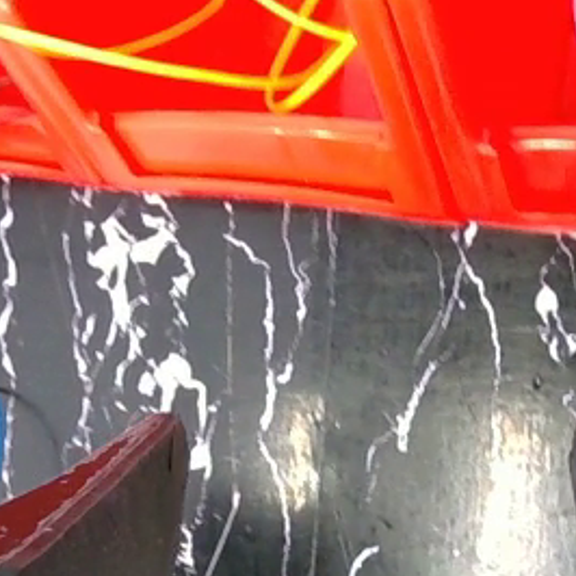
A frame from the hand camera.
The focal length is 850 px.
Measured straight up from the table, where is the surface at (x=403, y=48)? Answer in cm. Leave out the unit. 6.9
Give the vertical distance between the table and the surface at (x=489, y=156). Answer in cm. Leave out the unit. 4.8
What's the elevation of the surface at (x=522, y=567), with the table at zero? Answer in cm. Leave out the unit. 0.0
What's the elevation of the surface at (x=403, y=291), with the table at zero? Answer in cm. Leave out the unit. 0.0
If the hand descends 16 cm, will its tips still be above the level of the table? no
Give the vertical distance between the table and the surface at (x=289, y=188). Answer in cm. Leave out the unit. 3.3
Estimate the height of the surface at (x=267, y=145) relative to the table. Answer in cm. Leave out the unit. 4.2
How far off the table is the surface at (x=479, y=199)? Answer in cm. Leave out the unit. 3.8
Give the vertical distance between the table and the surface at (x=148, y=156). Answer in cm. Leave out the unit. 3.8
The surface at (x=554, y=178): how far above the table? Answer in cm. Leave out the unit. 4.1
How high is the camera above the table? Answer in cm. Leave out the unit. 21.3
